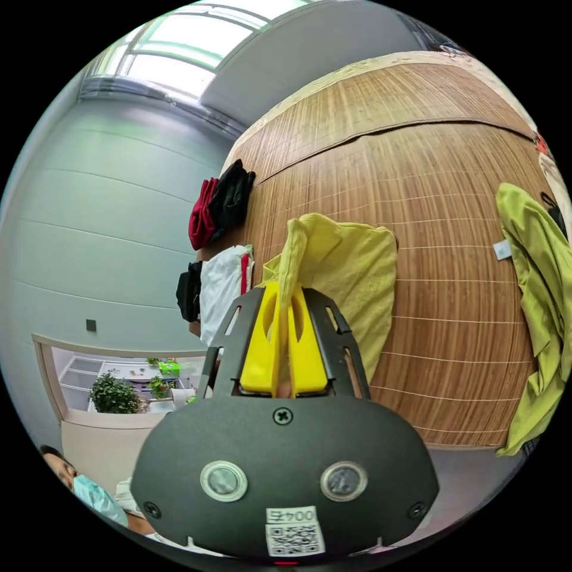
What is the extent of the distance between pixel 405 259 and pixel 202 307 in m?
0.78

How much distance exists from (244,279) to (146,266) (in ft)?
5.24

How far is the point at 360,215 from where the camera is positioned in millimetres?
362

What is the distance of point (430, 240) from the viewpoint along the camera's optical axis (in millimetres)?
252

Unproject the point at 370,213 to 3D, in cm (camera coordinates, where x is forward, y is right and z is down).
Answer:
(34.4, 19.9, -18.8)

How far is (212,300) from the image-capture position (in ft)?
2.21

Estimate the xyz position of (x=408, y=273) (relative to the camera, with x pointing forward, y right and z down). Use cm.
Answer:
(28.0, 24.0, -3.6)

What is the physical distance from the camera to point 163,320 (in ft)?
5.02

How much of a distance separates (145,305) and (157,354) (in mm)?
536

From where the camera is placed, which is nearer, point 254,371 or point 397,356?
point 254,371

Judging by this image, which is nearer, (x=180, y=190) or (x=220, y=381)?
(x=220, y=381)

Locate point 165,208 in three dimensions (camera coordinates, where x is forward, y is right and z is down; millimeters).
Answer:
(1465, -1389, -952)

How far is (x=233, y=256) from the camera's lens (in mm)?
602

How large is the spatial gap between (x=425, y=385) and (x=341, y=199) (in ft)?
1.57

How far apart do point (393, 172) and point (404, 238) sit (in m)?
0.19

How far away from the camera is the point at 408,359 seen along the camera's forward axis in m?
0.25

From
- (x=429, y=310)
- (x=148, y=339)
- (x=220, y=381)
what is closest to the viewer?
(x=220, y=381)

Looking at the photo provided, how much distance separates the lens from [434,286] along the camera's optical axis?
0.796 ft

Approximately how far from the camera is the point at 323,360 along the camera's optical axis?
0.07 metres

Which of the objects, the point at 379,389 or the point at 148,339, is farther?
the point at 148,339

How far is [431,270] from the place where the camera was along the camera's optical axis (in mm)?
249

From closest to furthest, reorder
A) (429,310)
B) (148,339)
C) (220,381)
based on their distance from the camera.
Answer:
(220,381) → (429,310) → (148,339)

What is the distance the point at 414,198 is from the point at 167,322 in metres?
2.14
